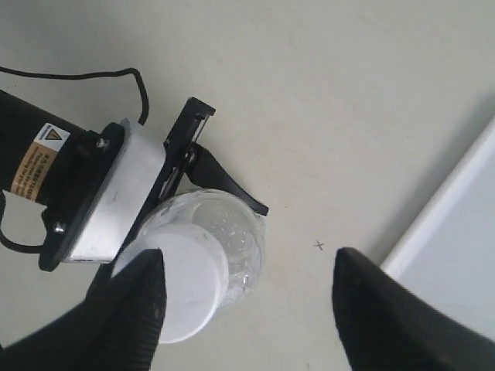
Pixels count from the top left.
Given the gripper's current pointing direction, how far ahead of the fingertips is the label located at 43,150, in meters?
That'd be 0.110 m.
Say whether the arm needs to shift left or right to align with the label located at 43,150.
The label located at 43,150? left.
